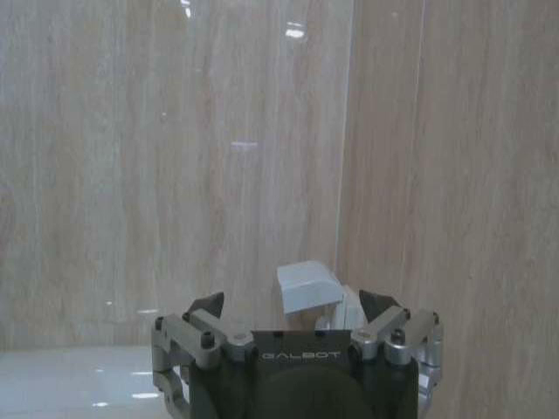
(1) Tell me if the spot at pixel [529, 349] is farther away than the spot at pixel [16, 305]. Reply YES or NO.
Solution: NO
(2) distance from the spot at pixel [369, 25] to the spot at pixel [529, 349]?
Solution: Approx. 20.6 in
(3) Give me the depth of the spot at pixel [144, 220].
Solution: Approx. 23.0 in
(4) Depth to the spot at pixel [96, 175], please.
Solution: Approx. 22.0 in
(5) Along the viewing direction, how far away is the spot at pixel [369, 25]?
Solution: Approx. 23.5 in
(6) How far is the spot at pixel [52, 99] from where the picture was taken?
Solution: Approx. 21.0 in
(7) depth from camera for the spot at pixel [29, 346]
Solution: Approx. 22.1 in
